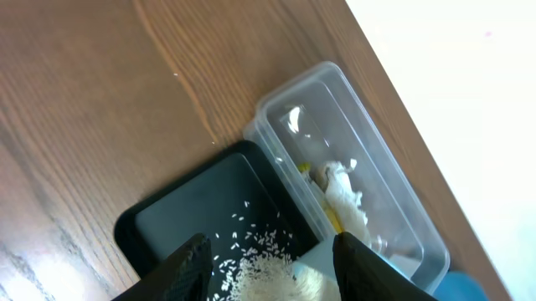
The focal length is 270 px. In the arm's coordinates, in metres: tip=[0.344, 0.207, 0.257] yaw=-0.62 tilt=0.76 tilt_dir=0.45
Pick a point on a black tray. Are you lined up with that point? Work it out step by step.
Black tray: pixel (193, 208)
Going straight down, the gripper lands at: (179, 215)
Error right in the picture ≈ 0.015 m
Error up in the picture ≈ 0.008 m
Picture right, in the arm's axes = (cos(yaw), sin(yaw)) = (cos(-0.62), sin(-0.62)) = (0.814, -0.581)
Picture up, in the arm's axes = (-sin(yaw), cos(yaw)) = (0.581, 0.814)
Move = error right * picture right + error up * picture up = 0.015 * (0.814, -0.581) + 0.008 * (0.581, 0.814) = (0.017, -0.002) m
New position = tip + move = (0.344, 0.207) + (0.017, -0.002) = (0.361, 0.205) m
Distance to move = sqrt(0.017^2 + (-0.002)^2) = 0.017 m
Lined up (within 0.02 m)? 0.017 < 0.02, so yes
